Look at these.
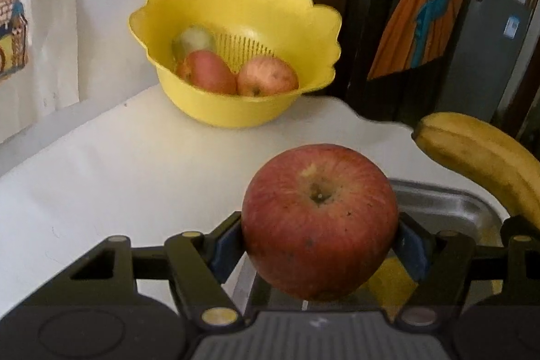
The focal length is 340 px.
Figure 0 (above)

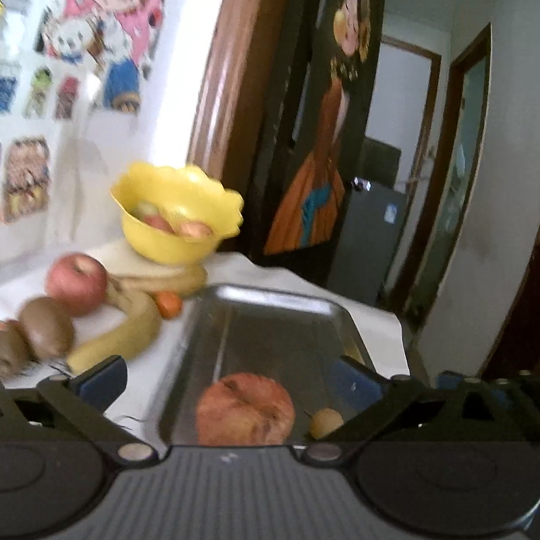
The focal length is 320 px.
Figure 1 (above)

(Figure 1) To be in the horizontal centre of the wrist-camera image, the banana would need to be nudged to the right.
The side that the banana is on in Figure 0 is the right.
